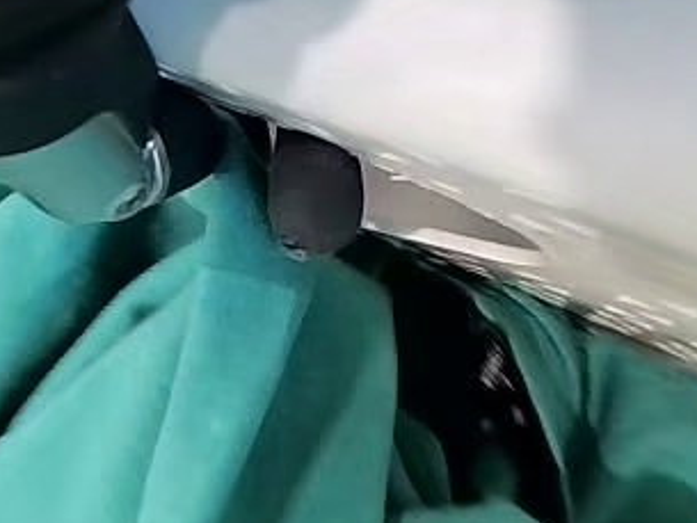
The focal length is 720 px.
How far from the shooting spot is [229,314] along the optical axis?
0.350ft

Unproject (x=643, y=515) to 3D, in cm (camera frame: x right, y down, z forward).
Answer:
(6.2, 5.3, 15.7)

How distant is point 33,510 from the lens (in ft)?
0.38

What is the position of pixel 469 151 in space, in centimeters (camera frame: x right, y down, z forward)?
(1.3, -1.2, 7.6)

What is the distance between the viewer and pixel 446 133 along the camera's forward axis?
3.00 inches

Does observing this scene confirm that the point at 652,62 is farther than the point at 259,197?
No

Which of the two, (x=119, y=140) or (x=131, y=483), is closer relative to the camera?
(x=119, y=140)

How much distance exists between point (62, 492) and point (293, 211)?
0.187 ft

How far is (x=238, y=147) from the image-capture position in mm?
101

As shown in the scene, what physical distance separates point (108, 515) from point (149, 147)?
0.191ft

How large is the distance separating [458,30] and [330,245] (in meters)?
0.04

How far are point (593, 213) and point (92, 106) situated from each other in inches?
2.08

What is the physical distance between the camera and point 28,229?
0.444ft

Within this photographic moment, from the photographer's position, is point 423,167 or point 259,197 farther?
point 259,197

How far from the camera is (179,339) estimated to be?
112 mm

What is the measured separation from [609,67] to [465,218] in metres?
0.04

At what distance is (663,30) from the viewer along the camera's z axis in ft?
0.22

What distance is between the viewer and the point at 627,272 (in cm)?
9.2

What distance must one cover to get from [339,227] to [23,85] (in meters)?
0.05

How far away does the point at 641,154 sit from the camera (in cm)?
7.0

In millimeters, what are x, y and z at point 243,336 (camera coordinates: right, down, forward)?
(-15, 11, 107)
